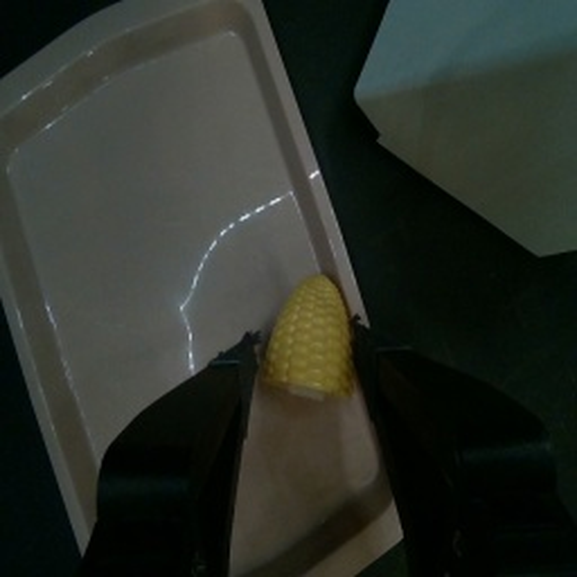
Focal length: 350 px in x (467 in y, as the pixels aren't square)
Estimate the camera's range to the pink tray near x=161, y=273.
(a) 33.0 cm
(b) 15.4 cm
b
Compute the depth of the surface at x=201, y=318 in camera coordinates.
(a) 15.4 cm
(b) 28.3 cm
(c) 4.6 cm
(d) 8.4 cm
a
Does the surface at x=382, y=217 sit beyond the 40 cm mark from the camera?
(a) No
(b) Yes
a
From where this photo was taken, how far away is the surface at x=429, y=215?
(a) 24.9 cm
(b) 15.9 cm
b
